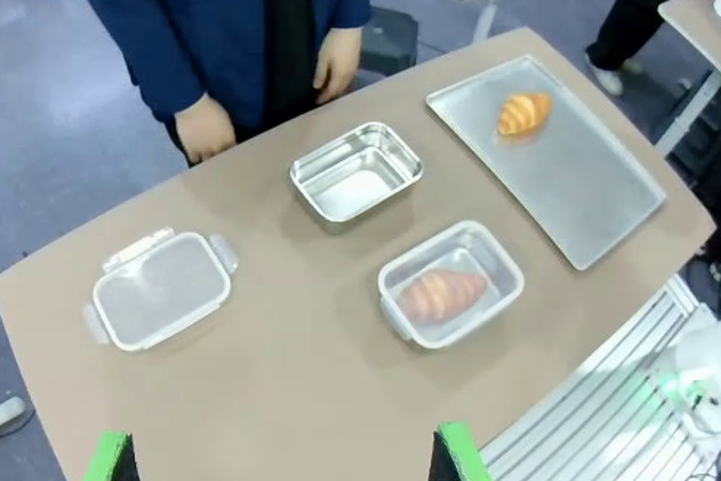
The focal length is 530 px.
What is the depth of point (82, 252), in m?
0.78
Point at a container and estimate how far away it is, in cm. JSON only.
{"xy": [466, 248], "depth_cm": 75.8}
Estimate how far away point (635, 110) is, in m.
2.10
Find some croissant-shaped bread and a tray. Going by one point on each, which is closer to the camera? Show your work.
Croissant-shaped bread: pixel (440, 294), depth ≈ 74.1 cm
Tray: pixel (586, 191), depth ≈ 82.2 cm
Depths: 74.1 < 82.2
Closer to the camera: croissant-shaped bread
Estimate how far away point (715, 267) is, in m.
1.69
